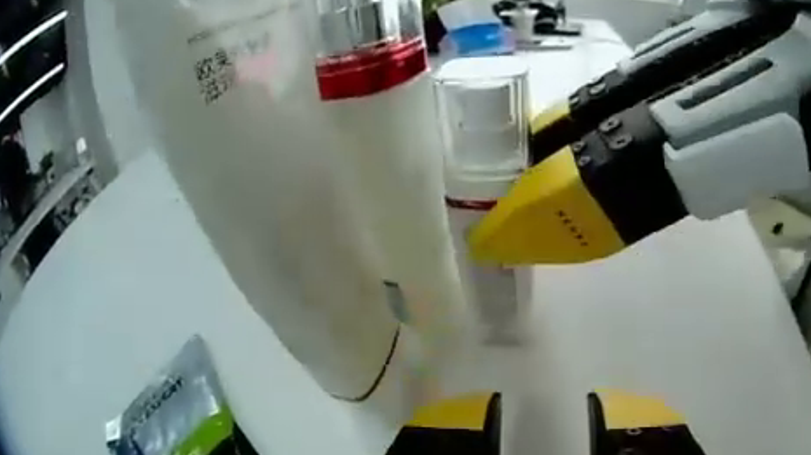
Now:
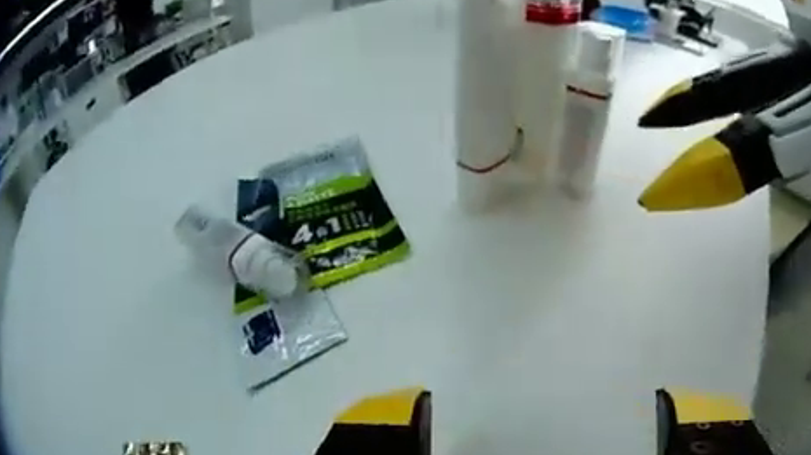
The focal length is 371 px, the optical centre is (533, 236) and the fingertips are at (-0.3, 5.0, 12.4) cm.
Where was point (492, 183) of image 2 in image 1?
[393, 379]
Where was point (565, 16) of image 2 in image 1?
[400, 63]
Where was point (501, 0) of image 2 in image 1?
[250, 79]
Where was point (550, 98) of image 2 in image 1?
[417, 218]
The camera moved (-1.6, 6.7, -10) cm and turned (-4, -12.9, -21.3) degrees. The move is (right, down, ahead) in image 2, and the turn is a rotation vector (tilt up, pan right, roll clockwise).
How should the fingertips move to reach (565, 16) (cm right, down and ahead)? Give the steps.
In image 1: (400, 63)
Lens distortion: too large to triangulate
Estimated depth: about 19.8 cm
Right of the camera: about 2.0 cm
Down from the camera: about -13.5 cm
From the fingertips = (right, down, depth) - fingertips = (2.0, -13.5, 19.8) - (-0.3, 5.0, 12.4) = (2.3, -18.5, 7.4) cm
Between the fingers? no
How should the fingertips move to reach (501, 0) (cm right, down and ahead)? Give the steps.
In image 1: (250, 79)
Lens distortion: too large to triangulate
Estimated depth: about 15.8 cm
Right of the camera: about -1.6 cm
Down from the camera: about -11.8 cm
From the fingertips = (right, down, depth) - fingertips = (-1.6, -11.8, 15.8) - (-0.3, 5.0, 12.4) = (-1.3, -16.8, 3.4) cm
Between the fingers? no
